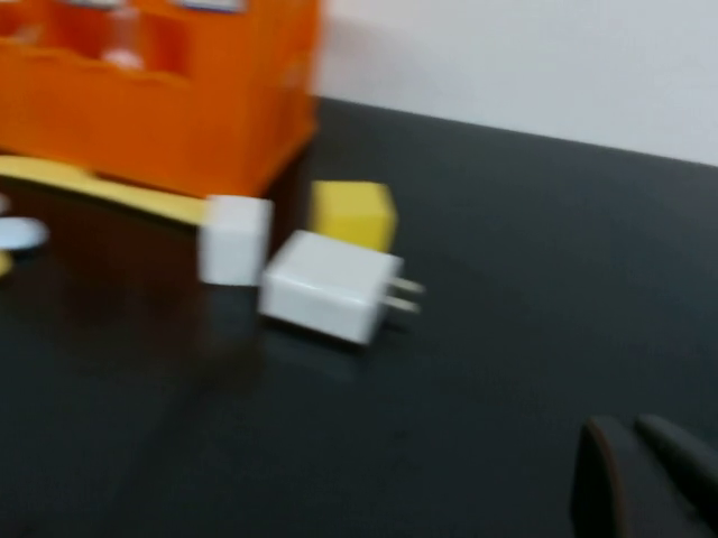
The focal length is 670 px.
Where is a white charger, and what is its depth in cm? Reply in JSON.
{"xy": [330, 286], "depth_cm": 31.4}
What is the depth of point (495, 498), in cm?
26.9
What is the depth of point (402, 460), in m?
0.276
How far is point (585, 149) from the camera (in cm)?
55.2
